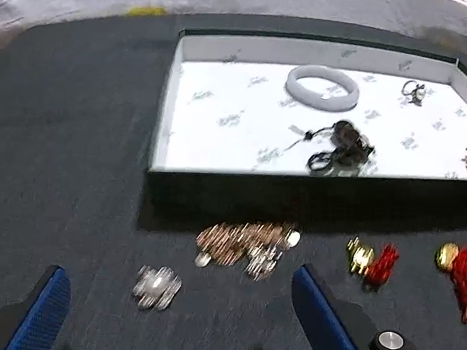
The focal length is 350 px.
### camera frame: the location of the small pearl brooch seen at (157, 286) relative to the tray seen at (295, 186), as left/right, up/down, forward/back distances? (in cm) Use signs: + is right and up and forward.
(-6.9, -4.7, -1.1)

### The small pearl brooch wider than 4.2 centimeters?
No

